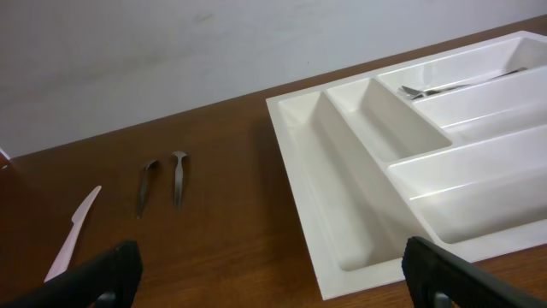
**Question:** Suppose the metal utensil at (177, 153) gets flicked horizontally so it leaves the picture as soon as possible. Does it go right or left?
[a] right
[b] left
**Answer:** b

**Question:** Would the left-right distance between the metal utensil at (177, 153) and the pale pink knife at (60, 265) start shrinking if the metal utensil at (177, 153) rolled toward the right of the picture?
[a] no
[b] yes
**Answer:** a

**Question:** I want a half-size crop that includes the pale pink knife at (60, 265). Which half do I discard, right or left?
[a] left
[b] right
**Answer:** b

